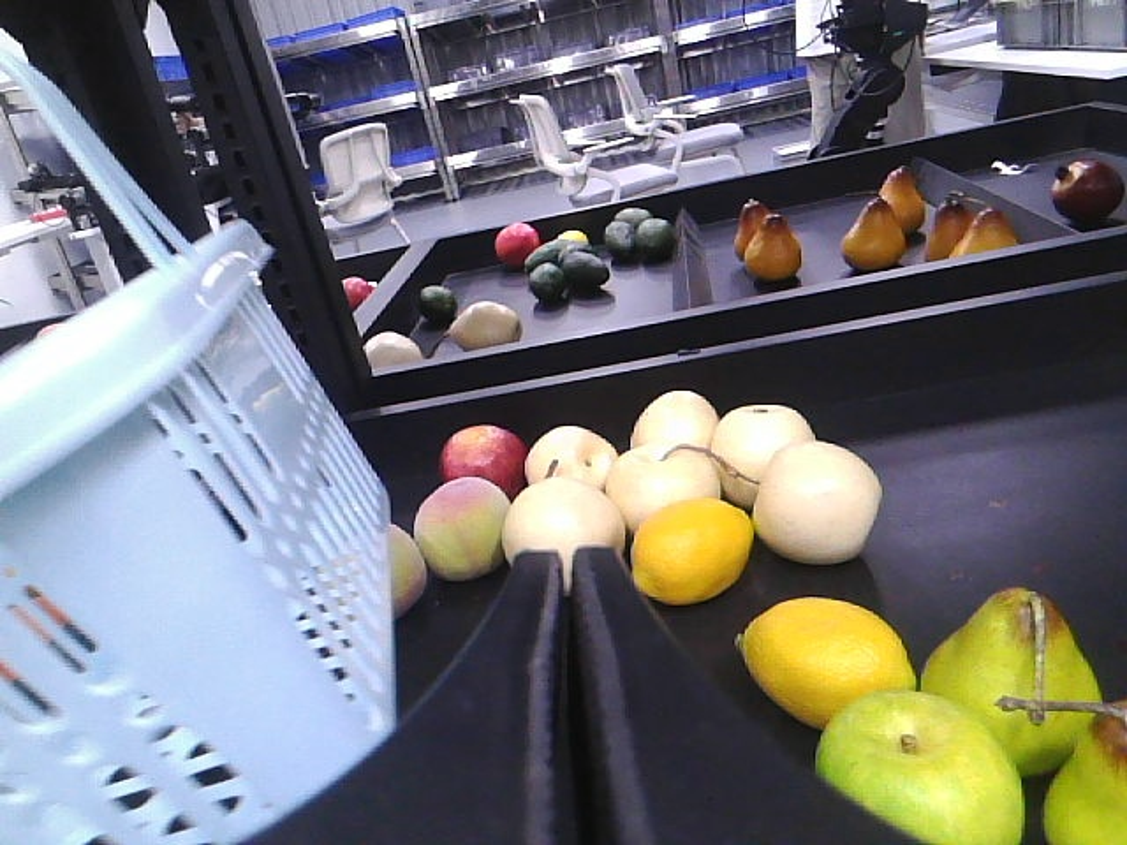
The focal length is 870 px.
**Which of the pear or the green apple could the wrist camera touch with a shorter straight move?**
the green apple

**To set a cup down as far from the pale round fruit at (819,493) as possible, which side of the image should it go on, left or right?**
left

**To bring the pear to the middle of the view, should the viewport pan left or right?**
right

**Suppose a laser rangefinder on the camera measures both. Which reflection returns later, the pear or the pale round fruit at (819,493)?**
the pear

